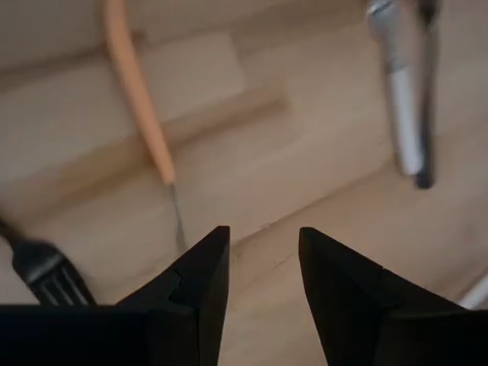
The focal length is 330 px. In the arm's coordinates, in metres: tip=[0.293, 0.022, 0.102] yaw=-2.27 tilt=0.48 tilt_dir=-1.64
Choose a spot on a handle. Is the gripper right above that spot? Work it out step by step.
Handle: pixel (403, 102)
Spot straight below the gripper: (187, 203)
Error right in the picture ≈ 0.183 m
Error up in the picture ≈ 0.076 m
Picture right, in the arm's axes = (cos(yaw), sin(yaw)) = (cos(-2.27), sin(-2.27)) = (-0.644, -0.765)
Picture up, in the arm's axes = (-sin(yaw), cos(yaw)) = (0.765, -0.644)
Move = error right * picture right + error up * picture up = 0.183 * (-0.644, -0.765) + 0.076 * (0.765, -0.644) = (-0.060, -0.189) m
Target = tip + move = (0.293, 0.022) + (-0.060, -0.189) = (0.233, -0.167) m
Distance to move = sqrt((-0.060)^2 + (-0.189)^2) = 0.198 m
Lined up (within 0.02 m)? 0.198 >= 0.02, so no
